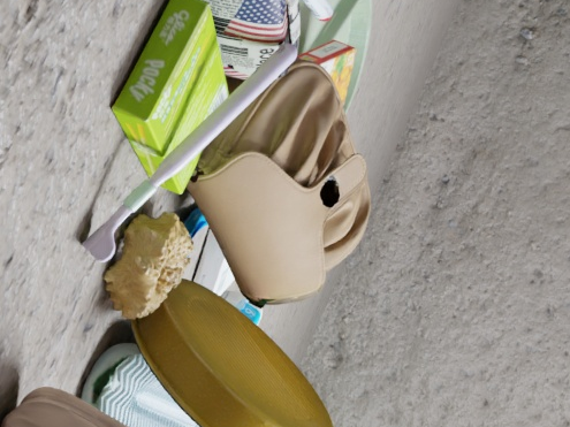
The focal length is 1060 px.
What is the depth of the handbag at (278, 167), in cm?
84.9
